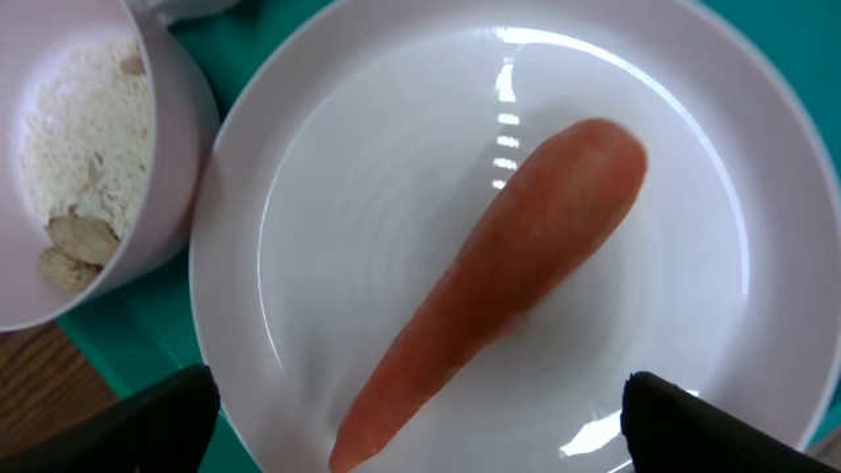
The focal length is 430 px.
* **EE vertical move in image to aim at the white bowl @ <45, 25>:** up
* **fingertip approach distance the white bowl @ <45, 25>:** 11 cm
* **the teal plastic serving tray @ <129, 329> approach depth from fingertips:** 7 cm
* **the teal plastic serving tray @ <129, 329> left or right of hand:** left
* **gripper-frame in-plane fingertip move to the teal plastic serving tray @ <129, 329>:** 12 cm to the left, 4 cm down
